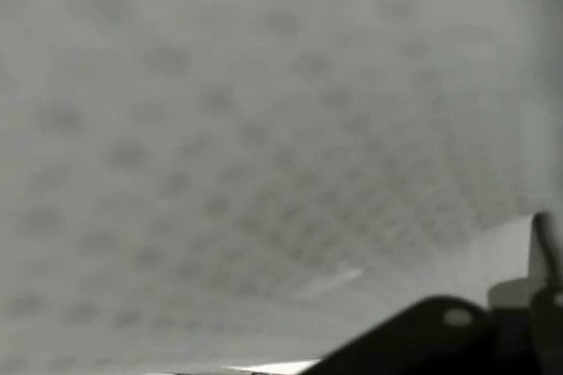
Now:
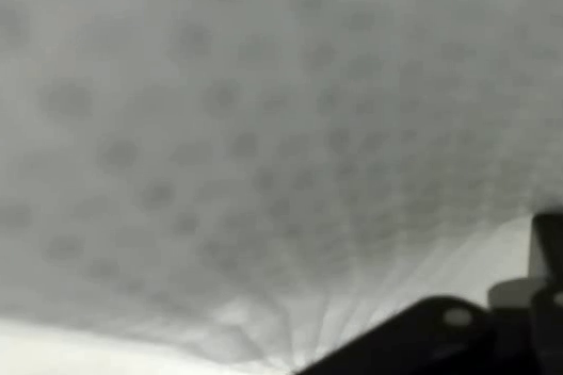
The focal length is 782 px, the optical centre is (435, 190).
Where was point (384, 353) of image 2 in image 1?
on the gripper
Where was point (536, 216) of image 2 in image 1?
moved
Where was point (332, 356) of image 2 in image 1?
on the gripper
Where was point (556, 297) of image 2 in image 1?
on the gripper
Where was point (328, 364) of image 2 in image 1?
on the gripper
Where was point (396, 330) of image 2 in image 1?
on the gripper
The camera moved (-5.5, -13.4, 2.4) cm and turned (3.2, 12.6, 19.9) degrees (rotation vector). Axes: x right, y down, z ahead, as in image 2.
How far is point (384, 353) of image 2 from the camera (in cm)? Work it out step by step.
In image 1: it moves with the camera, so can't triangulate
Depth ~ 11.1 cm
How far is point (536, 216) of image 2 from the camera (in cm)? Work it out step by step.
In image 1: it moved, so can't triangulate
Depth ~ 16.7 cm
